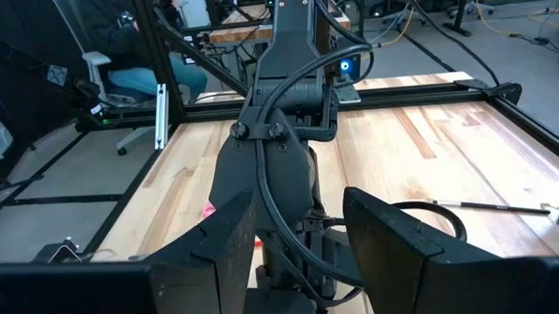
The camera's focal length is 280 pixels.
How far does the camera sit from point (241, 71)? Somewhere near 1.752 m.
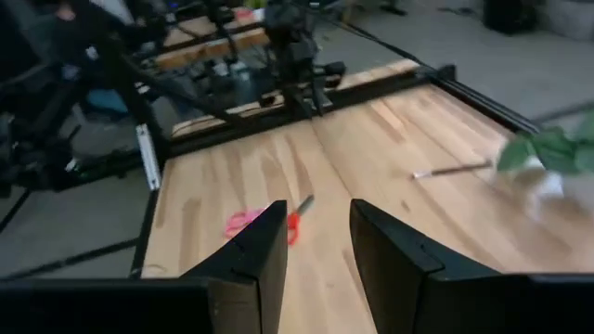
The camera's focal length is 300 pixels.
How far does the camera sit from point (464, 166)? Somewhere near 0.540 m.
